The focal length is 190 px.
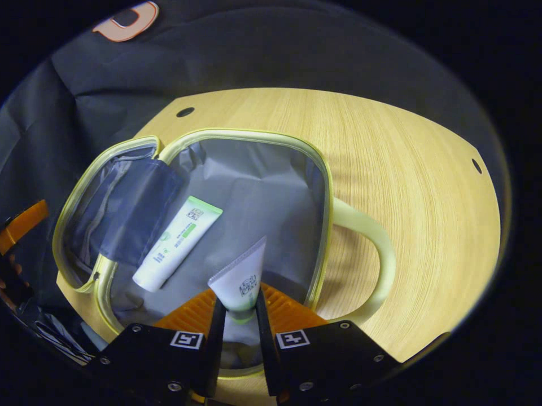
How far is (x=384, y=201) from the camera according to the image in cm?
22.1

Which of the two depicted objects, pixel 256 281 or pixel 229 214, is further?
pixel 229 214

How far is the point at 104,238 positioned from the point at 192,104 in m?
0.443

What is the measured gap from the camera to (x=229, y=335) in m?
0.133

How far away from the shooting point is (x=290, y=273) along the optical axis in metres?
0.175

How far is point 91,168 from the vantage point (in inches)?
8.61

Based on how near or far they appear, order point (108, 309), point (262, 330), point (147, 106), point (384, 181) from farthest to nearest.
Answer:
point (147, 106)
point (384, 181)
point (108, 309)
point (262, 330)

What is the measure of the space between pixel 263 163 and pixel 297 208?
0.249 ft

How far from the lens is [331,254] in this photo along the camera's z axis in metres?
0.190

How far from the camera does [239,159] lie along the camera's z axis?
0.753 ft

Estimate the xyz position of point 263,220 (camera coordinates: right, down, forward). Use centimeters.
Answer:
(-0.8, 2.3, 20.8)

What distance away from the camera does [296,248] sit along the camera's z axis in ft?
0.618

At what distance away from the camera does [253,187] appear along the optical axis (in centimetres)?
23.2

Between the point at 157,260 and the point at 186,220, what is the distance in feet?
0.216

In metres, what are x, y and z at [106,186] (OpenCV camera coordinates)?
(-0.292, -0.037, 0.229)

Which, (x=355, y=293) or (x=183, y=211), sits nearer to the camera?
(x=355, y=293)

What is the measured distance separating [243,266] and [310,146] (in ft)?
0.484

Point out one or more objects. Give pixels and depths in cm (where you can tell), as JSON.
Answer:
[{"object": "wooden table", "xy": [410, 168]}, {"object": "pale-yellow suitcase", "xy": [326, 185], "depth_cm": 16.0}]
